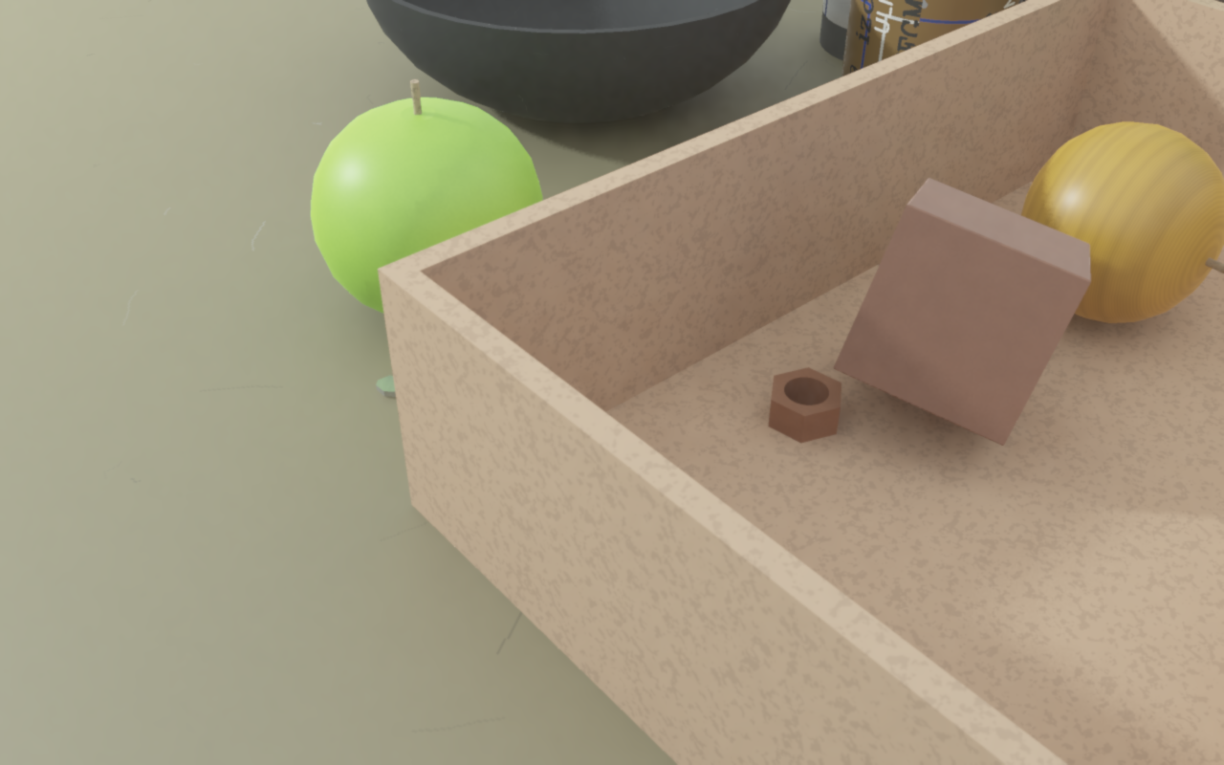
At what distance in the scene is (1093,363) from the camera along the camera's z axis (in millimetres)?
368

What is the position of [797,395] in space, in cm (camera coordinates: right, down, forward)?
(5.4, 0.4, 35.0)

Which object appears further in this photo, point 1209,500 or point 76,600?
point 1209,500

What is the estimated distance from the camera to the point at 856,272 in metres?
0.404

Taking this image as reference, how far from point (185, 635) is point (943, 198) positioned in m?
0.224

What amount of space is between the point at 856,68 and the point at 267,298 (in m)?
0.251

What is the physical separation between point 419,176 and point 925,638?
185 millimetres

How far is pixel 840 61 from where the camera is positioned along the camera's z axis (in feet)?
1.800

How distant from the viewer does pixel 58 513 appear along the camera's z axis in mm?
323

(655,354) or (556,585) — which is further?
(655,354)

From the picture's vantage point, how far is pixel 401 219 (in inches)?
13.64

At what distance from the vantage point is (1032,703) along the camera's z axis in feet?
0.888

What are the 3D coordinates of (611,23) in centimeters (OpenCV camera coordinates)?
(0.0, -16.8, 56.7)

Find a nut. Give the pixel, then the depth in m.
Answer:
[805,404], 0.353 m

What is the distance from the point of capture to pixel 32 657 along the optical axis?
0.936ft

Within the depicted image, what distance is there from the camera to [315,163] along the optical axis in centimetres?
47.4

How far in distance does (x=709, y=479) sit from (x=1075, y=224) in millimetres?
133

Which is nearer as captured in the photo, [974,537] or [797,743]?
[797,743]
